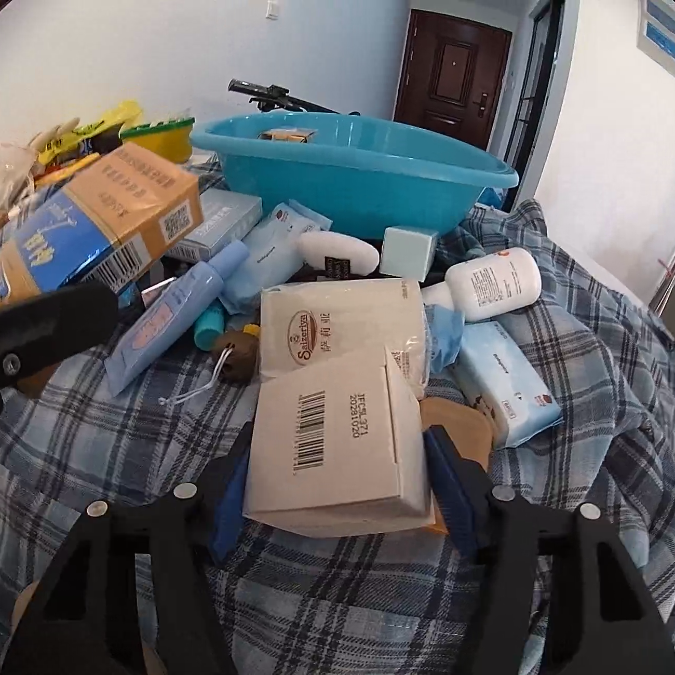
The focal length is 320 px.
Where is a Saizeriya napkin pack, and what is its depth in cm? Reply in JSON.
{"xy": [337, 321], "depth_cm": 13.8}
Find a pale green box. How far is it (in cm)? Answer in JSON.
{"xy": [407, 250], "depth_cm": 17.4}
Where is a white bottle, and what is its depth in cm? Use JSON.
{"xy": [493, 282], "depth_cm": 17.2}
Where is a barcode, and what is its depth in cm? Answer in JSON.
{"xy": [309, 431], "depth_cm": 9.3}
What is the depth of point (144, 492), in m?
0.112
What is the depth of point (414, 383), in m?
0.136
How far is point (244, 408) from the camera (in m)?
0.145
